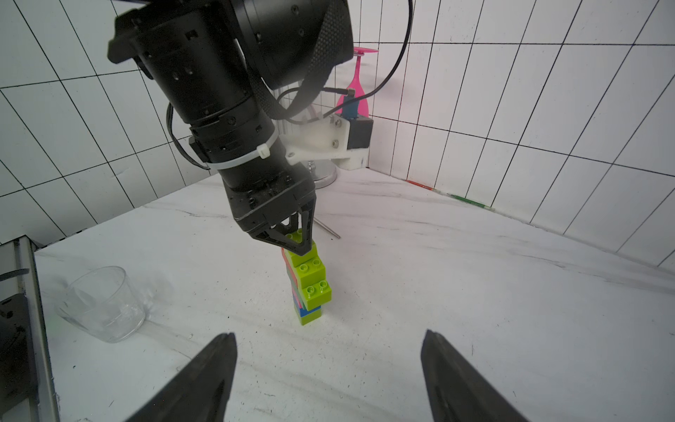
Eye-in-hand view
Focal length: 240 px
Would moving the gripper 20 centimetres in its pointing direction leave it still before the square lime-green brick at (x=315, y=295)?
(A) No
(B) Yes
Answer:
A
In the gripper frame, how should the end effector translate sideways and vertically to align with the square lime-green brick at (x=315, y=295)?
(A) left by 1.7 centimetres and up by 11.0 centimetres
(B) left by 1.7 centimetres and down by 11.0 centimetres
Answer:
B
